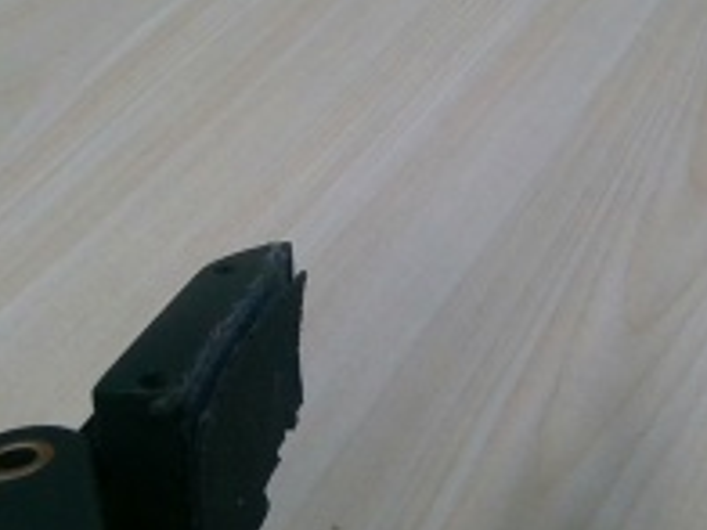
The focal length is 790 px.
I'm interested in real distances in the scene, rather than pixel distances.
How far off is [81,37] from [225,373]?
0.19 metres

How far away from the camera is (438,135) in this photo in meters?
0.20

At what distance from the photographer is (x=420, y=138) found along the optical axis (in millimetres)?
199

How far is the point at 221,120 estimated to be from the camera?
0.688ft

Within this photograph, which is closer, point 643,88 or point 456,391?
point 456,391

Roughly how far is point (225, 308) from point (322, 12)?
0.17 metres

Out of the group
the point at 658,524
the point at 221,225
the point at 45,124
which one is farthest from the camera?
the point at 45,124

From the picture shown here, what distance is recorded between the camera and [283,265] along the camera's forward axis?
96 millimetres

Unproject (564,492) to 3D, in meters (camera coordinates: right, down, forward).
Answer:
(0.040, 0.043, 0.145)

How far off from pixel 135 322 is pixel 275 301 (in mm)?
96

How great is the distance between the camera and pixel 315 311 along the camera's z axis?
0.17 meters

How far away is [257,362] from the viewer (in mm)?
85

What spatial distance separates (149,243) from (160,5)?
8.7cm

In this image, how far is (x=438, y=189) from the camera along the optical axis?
0.620ft

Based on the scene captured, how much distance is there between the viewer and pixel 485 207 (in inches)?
7.27

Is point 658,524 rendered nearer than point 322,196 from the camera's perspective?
Yes

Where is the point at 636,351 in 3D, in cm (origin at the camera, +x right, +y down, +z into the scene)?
(6.0, 1.8, 15.9)

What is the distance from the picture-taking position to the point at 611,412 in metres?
0.15

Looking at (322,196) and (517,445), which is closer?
(517,445)

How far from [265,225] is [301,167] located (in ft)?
0.06

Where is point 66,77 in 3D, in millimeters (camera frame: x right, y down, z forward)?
(-77, -51, 226)

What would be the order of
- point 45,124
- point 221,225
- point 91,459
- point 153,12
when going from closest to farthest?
point 91,459 < point 221,225 < point 45,124 < point 153,12

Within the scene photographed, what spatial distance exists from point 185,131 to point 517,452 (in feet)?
0.39
